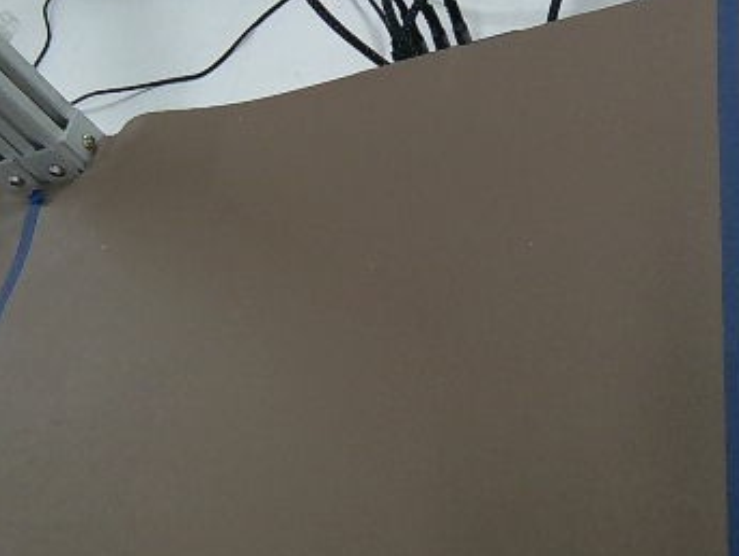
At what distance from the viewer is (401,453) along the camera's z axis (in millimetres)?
378

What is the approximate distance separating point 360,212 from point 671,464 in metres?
0.197

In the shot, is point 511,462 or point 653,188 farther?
point 653,188

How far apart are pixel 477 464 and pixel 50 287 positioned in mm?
294

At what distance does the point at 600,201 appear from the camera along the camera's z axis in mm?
399

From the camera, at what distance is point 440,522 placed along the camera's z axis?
35.4 centimetres

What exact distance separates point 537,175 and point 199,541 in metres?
0.206

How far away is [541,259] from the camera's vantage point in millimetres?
397

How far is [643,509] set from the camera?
1.051 ft

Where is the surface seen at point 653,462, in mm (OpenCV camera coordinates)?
(94, 61, 327)

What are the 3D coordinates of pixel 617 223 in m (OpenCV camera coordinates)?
(0.098, -0.022, 0.389)

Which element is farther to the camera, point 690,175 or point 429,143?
point 429,143

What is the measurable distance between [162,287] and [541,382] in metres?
0.221

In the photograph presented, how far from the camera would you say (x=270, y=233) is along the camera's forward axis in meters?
0.487

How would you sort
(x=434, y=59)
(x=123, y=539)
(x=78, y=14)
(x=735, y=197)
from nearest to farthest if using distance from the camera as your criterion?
(x=735, y=197), (x=123, y=539), (x=434, y=59), (x=78, y=14)

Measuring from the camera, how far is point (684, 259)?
1.196ft

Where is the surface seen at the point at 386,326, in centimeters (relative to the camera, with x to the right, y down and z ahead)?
(0.7, 2.0, 41.8)

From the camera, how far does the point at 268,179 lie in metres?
0.512

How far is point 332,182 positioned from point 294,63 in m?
0.281

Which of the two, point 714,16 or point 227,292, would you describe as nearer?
point 714,16

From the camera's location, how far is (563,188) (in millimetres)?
413

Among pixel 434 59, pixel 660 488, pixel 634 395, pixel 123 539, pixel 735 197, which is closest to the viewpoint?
pixel 660 488

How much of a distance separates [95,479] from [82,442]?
0.025 meters
